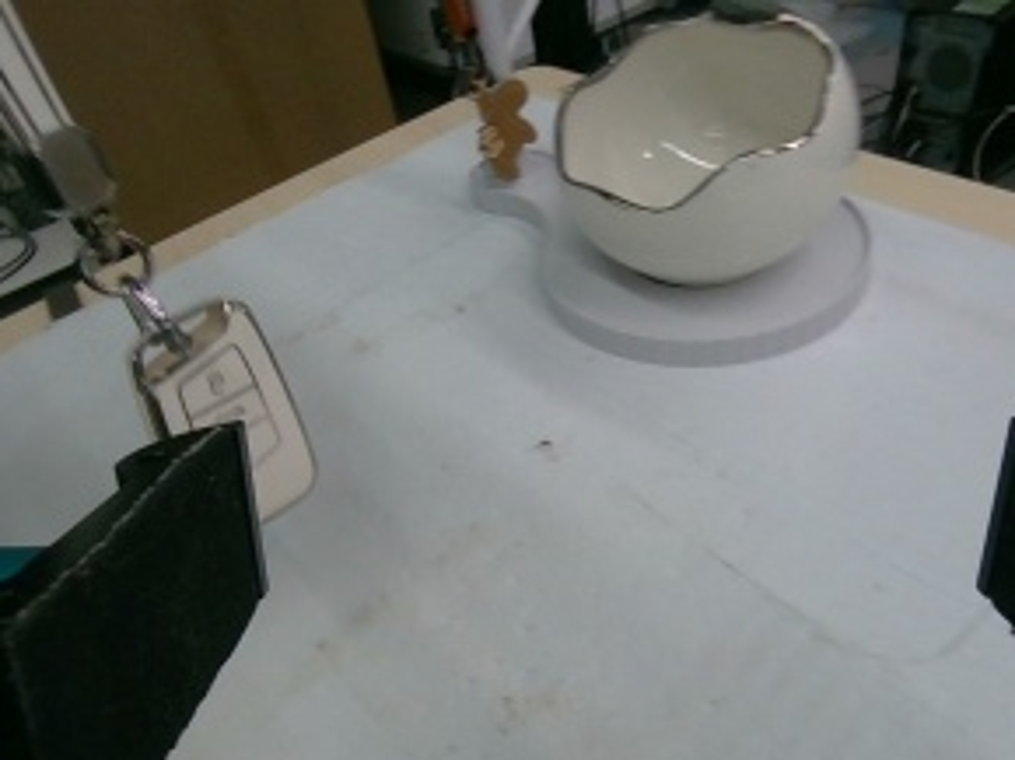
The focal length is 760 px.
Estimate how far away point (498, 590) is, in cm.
27.7
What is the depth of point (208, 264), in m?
0.484
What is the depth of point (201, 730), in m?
0.255
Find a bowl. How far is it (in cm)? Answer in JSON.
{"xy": [705, 131], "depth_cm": 39.0}
